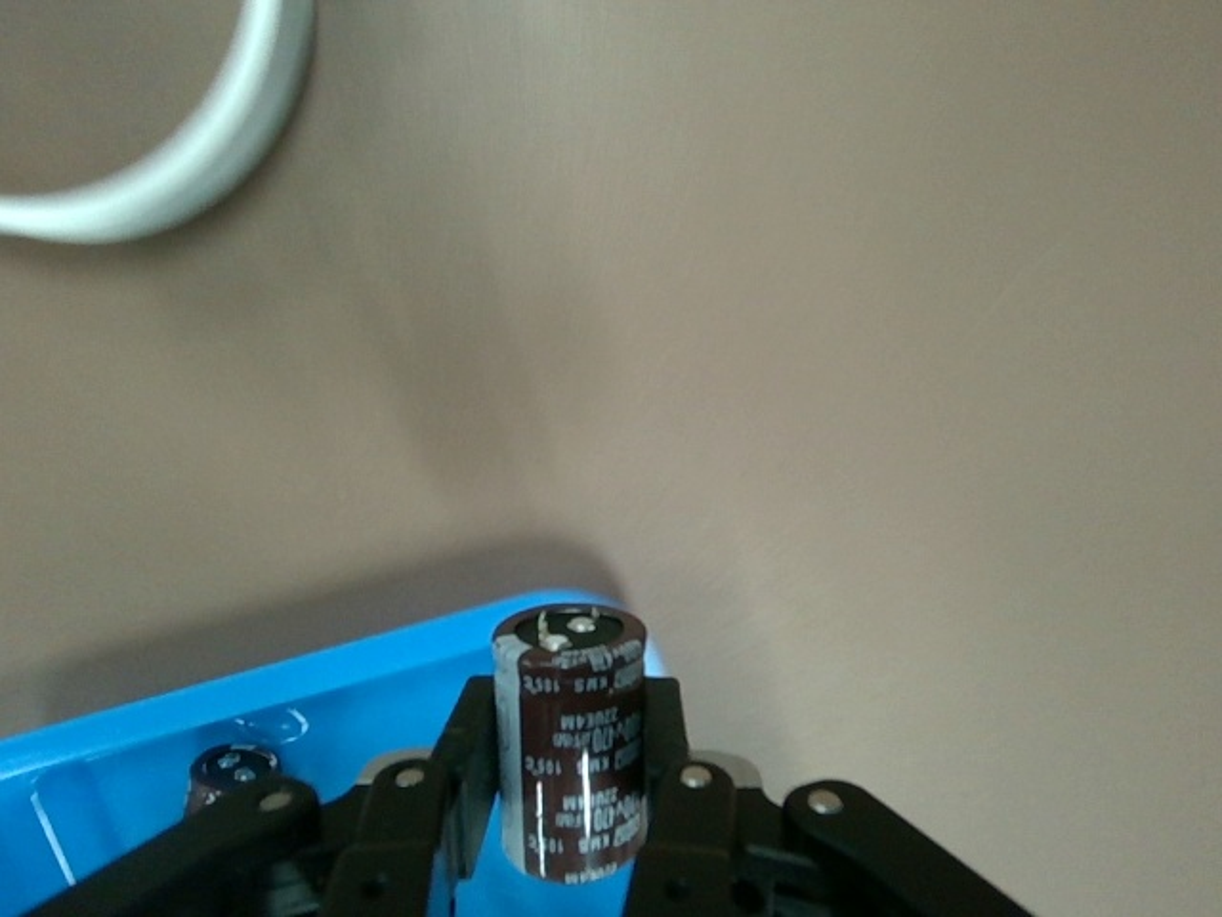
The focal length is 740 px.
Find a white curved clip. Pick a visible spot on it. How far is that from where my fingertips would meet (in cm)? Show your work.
Where the fingertips would meet: at (570, 746), depth ≈ 16.4 cm
White curved clip: at (226, 134), depth ≈ 22.3 cm
Forward = object depth − fingertip depth = 22.3 − 16.4 = 5.9 cm
Right of the fingertips ≈ -10.9 cm
Down from the fingertips ≈ -16.3 cm
Distance = √(forward² + right² + down²) = √(5.9² + (-10.9)² + (-16.3)²) = 20.5 cm
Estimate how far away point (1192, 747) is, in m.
0.30
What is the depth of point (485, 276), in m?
0.26
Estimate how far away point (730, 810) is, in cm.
11.0
